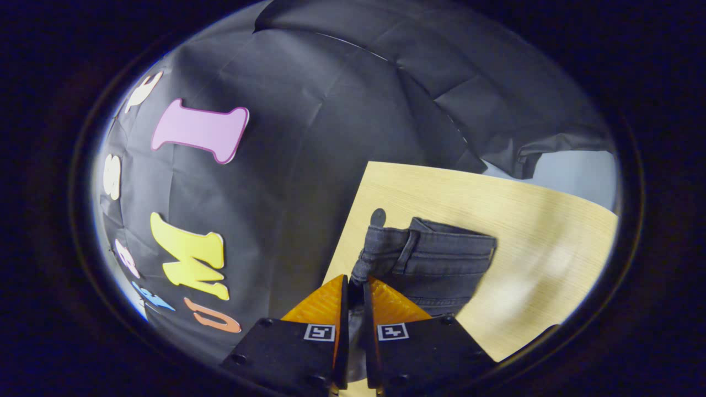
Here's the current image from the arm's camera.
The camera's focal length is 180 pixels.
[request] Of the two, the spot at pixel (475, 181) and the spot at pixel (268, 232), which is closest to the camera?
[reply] The spot at pixel (475, 181)
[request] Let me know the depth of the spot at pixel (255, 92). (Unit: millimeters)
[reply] 318 mm
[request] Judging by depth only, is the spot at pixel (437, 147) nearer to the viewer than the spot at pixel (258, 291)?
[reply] Nope
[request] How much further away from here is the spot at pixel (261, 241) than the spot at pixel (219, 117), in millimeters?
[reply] 137 mm
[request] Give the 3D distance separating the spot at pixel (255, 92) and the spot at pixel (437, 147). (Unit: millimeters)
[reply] 676 mm
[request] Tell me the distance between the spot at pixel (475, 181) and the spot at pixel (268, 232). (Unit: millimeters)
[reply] 485 mm
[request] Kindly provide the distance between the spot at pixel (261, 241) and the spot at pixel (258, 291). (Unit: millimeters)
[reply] 238 mm
